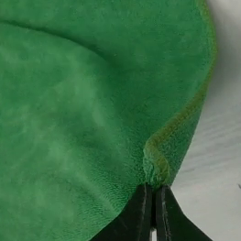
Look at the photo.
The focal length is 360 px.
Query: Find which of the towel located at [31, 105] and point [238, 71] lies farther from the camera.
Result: Out of the towel located at [31, 105] and point [238, 71], the one further from the camera is the towel located at [31, 105].
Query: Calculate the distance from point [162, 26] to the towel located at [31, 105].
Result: A string stretched from point [162, 26] to the towel located at [31, 105] would measure 13.5 centimeters.
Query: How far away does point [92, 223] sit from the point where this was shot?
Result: Looking through the camera, point [92, 223] is about 27.6 centimeters away.
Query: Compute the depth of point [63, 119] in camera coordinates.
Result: In camera coordinates, point [63, 119] has a depth of 29.5 centimeters.
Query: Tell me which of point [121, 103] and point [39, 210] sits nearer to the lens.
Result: The nearer to the camera, of point [121, 103] and point [39, 210], is point [121, 103].
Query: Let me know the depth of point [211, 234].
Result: The distance from the camera to point [211, 234] is 30.0 centimeters.
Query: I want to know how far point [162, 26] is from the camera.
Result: The photo places point [162, 26] at a depth of 25.2 centimeters.
